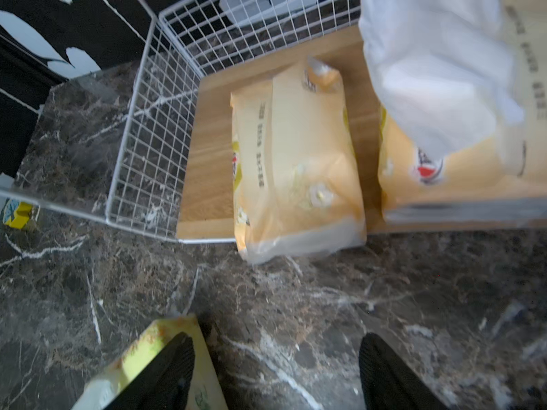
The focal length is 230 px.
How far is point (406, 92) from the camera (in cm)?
11.8
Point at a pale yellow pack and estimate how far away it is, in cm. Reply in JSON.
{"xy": [297, 198], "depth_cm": 13.4}
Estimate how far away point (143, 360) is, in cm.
16.3
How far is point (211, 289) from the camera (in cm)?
21.8
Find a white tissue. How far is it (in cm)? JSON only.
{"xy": [439, 60], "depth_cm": 11.6}
